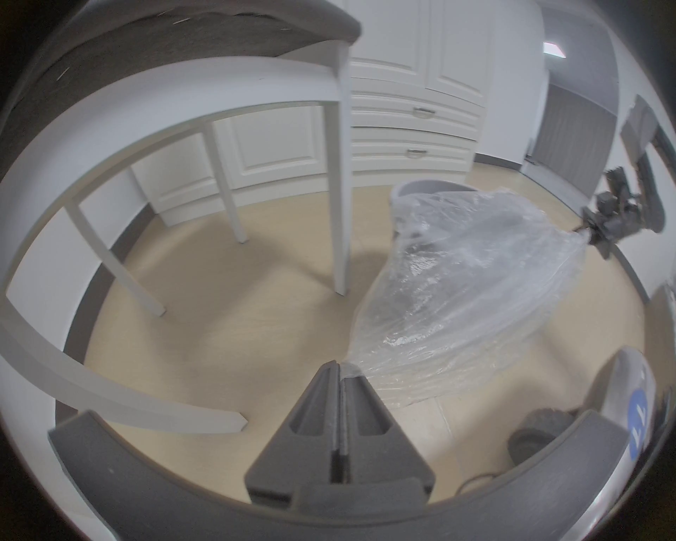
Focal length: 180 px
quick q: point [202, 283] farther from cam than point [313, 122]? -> No.
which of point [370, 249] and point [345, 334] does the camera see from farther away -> Point [370, 249].
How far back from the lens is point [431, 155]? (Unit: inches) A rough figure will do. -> Approximately 28 inches.
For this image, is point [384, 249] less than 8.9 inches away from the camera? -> No.
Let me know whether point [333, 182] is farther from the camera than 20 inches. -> No.
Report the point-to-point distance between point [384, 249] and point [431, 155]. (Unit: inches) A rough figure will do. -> Approximately 24 inches.
